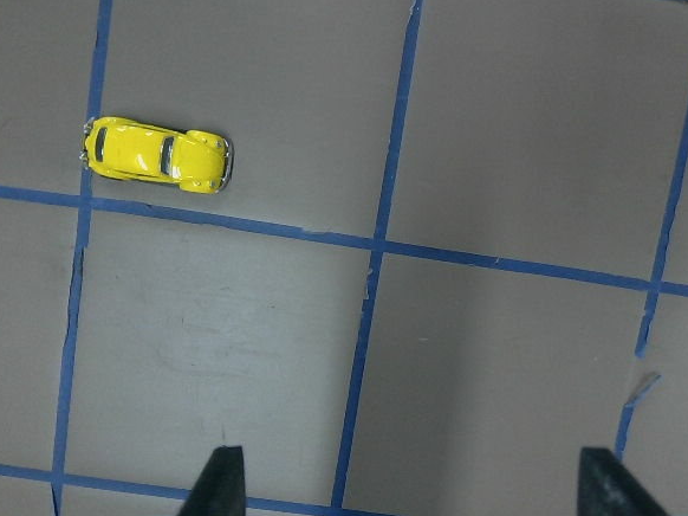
The gripper should point straight at the car at 123,149. How far must it move in each in-plane direction? In centimeters, please. Format: JSON Use signs: + is right and down.
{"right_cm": -19.6, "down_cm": -11.4}
Moving forward 65 centimetres along where it's aimed, does the hand stay short of the car at 123,149? Format: JSON
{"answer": false}
